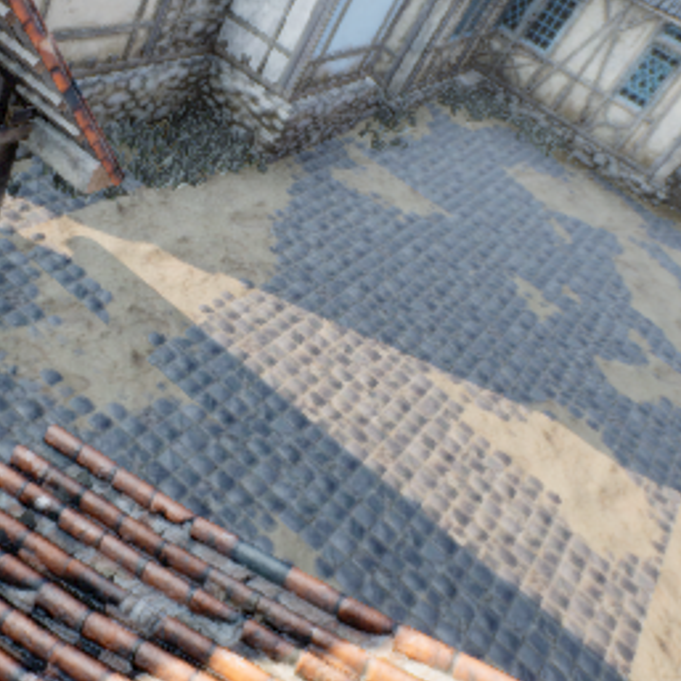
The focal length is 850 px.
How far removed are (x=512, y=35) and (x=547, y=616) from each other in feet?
50.7

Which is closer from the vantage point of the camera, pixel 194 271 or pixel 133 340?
pixel 133 340

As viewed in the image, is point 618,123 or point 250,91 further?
point 618,123

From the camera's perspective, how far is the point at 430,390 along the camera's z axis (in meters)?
11.3

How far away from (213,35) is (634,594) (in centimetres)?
979

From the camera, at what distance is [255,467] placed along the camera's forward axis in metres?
8.78

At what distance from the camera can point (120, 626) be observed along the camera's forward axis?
2915 millimetres

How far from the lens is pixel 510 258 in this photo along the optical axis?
15.5m

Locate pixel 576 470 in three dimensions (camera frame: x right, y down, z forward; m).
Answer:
(2.81, 1.62, 11.60)

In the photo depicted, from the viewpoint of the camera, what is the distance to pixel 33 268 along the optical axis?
365 inches

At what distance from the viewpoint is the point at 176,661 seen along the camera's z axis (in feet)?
9.35

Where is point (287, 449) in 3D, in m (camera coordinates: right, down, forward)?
(-0.63, 1.16, 9.22)

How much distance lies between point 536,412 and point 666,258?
8.12 m

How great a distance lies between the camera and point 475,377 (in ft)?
39.7

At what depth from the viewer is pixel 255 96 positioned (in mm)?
13474

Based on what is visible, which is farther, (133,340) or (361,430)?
(361,430)

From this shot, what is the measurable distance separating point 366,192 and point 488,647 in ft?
27.3

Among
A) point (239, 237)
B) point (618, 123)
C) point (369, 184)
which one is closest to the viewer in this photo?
point (239, 237)

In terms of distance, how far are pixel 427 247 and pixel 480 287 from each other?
1.04 meters

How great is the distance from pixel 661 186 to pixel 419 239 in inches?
351

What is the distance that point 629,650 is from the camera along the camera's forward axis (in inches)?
378

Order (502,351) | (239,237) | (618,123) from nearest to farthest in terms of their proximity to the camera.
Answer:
(239,237), (502,351), (618,123)

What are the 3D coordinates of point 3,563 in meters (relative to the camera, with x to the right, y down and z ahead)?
(-1.28, 0.85, 3.04)
